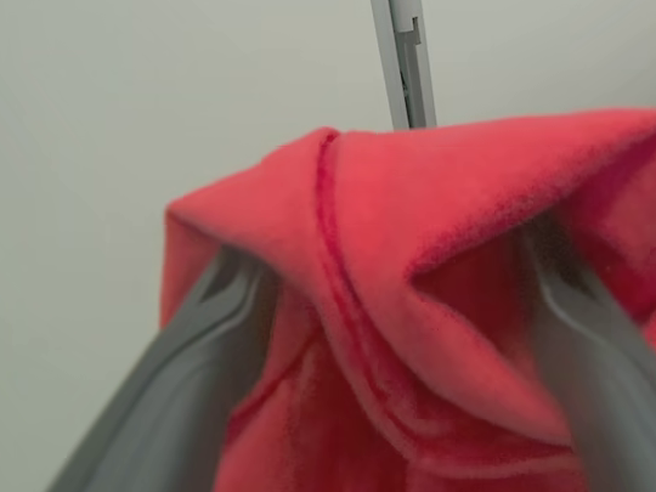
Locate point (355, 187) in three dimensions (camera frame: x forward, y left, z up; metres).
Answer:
(0.092, -0.004, 0.009)

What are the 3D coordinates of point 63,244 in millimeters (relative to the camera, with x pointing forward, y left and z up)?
(582, 237, 3)

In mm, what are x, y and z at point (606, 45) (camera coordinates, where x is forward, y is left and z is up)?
(921, -472, 339)

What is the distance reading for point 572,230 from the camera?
0.286 ft

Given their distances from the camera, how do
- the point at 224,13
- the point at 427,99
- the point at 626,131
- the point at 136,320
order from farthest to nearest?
the point at 427,99 > the point at 136,320 > the point at 224,13 > the point at 626,131

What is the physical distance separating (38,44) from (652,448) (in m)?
0.56

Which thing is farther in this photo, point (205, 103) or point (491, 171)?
point (205, 103)

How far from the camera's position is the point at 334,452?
4.20 inches

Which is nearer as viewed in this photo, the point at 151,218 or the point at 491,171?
the point at 491,171

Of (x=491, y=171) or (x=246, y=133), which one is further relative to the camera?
(x=246, y=133)

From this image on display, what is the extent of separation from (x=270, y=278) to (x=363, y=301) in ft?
0.06

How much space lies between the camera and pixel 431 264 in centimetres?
8.2

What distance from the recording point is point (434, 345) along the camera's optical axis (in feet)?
0.27

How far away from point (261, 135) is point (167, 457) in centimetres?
59.5

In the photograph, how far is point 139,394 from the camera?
0.08m

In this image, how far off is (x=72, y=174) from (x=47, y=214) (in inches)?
1.61

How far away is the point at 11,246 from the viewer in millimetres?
559

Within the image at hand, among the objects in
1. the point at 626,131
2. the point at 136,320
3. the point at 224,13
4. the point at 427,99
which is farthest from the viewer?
the point at 427,99

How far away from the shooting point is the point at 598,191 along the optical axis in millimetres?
83

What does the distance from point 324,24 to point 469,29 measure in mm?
228

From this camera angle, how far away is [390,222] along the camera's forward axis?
0.280ft

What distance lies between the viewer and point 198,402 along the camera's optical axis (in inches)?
3.18

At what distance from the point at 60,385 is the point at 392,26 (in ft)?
1.72
